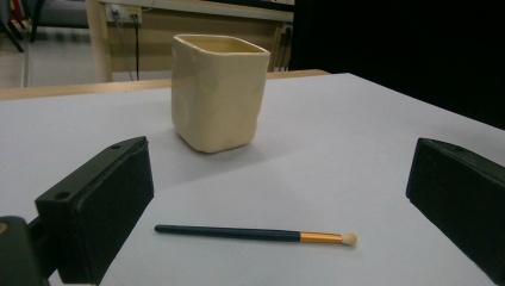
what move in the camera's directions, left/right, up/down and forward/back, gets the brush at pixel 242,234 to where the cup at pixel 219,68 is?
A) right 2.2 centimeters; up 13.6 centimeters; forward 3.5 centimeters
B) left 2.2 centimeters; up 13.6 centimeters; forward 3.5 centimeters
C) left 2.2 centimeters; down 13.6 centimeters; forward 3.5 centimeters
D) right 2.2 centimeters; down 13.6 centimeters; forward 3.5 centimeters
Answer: B) left 2.2 centimeters; up 13.6 centimeters; forward 3.5 centimeters
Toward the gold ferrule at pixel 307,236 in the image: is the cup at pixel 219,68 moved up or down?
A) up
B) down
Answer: B) down
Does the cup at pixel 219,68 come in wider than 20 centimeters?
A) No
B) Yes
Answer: A) No
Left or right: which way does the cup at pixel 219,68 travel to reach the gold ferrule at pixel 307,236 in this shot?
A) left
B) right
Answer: B) right
